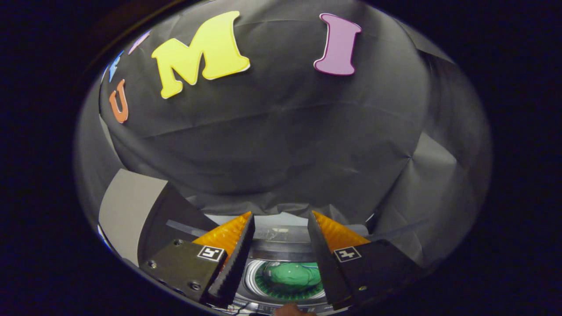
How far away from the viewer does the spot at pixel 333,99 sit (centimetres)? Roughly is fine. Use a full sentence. Measured from the camera, the spot at pixel 333,99 is 43 centimetres away.
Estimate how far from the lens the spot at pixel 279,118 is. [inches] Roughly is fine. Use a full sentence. Seen from the camera, the spot at pixel 279,118 lies at a depth of 19 inches.
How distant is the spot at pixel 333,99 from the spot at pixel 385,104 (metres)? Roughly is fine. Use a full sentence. In the real scene, the spot at pixel 385,104 and the spot at pixel 333,99 are separated by 0.20 metres, point to point.
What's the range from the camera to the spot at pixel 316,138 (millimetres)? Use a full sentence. The z-distance from the camera to the spot at pixel 316,138 is 567 millimetres.
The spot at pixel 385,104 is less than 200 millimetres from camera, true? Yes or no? no
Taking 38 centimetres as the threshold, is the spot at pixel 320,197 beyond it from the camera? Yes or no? yes
